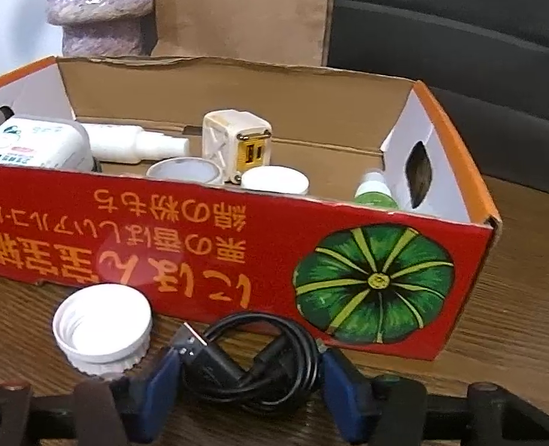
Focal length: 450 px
Tell me: the surface at [93, 60] or the surface at [115, 226], which is nearer the camera? Answer: The surface at [115, 226] is the nearer one.
When you look at this picture and think about how far things are from the camera, which would you say is nearer, the surface at [97, 194] or the surface at [145, 420]? Answer: The surface at [145, 420] is closest.
Tell me the distance from the viewpoint to the surface at [32, 311]. Answer: The depth is 7.2 in.
